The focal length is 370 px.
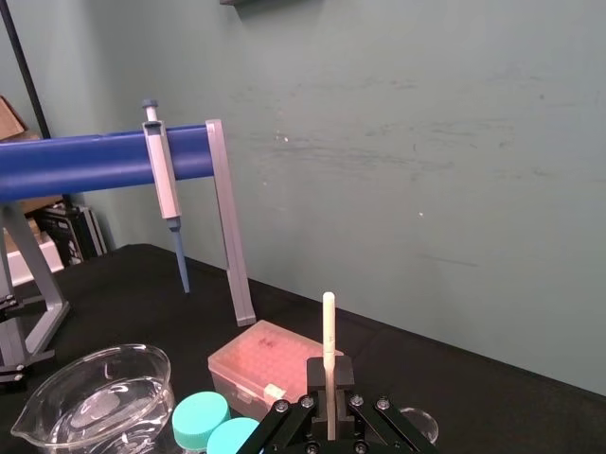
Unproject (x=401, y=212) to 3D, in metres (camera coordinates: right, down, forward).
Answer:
(0.189, -0.041, 0.742)

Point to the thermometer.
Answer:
[329,326]

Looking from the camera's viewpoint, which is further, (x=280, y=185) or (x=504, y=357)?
(x=280, y=185)

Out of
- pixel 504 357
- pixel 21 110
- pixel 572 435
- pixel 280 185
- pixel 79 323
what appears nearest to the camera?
pixel 572 435

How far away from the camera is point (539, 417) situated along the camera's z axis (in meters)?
0.349

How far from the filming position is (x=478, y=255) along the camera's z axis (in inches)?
26.69

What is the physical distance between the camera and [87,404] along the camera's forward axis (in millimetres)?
289

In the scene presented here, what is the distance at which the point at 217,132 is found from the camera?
0.488 m

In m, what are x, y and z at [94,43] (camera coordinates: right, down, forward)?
(-0.685, -0.614, 1.190)

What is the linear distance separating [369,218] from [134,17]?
2.851ft

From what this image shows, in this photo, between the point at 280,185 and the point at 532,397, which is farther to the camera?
the point at 280,185

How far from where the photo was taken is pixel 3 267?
17.05 inches

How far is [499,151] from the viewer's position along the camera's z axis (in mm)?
601

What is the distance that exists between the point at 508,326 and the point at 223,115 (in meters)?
0.799

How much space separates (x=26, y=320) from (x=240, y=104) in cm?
61.9

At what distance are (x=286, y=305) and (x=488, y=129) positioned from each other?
0.429 m

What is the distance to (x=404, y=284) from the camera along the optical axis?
796mm

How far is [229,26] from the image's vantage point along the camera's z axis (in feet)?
2.757
